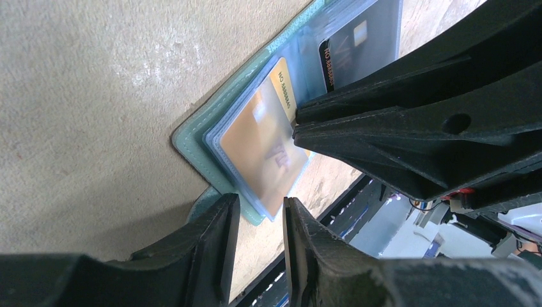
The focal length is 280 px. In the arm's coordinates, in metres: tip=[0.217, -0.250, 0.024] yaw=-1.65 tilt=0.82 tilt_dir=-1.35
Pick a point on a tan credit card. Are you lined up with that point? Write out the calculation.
Tan credit card: pixel (268, 160)
Going straight down, the gripper lands at: (251, 193)
Offset right in the picture ≈ 0.013 m
Offset up in the picture ≈ 0.016 m
Picture right, in the arm's axes = (cos(yaw), sin(yaw)) = (cos(-1.65), sin(-1.65)) = (-0.079, -0.997)
Picture up, in the arm's axes = (-sin(yaw), cos(yaw)) = (0.997, -0.079)
Move = offset right × picture right + offset up × picture up = 0.013 × (-0.079, -0.997) + 0.016 × (0.997, -0.079) = (0.015, -0.014) m
New position = tip + move = (0.217, -0.250) + (0.015, -0.014) = (0.232, -0.264) m
Length of the move = √(0.015² + (-0.014)²) = 0.021 m
Lined up (within 0.02 m)? 0.021 ≥ 0.02, so no
